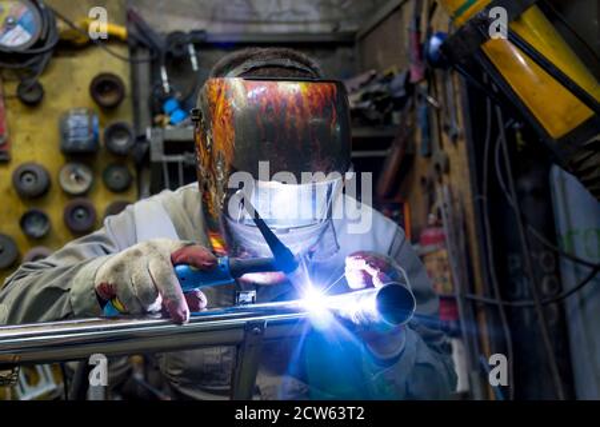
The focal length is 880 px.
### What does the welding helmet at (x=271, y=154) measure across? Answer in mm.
270 mm

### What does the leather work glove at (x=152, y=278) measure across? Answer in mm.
111 mm

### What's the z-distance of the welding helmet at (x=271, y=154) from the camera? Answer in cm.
146.0 cm

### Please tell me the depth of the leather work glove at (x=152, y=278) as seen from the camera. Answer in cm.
136.6 cm

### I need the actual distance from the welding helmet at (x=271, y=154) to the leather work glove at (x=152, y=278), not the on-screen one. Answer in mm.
284 mm

